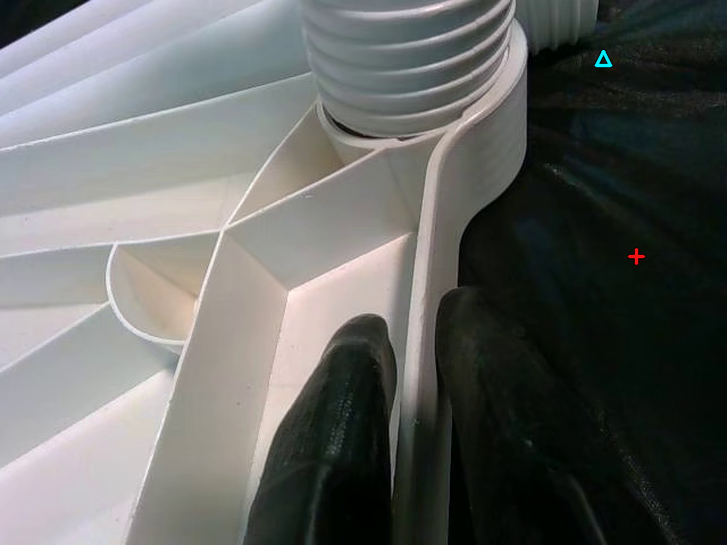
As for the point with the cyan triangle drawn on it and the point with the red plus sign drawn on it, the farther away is the point with the cyan triangle drawn on it.
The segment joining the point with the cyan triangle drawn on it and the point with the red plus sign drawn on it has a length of 8.6 centimetres.
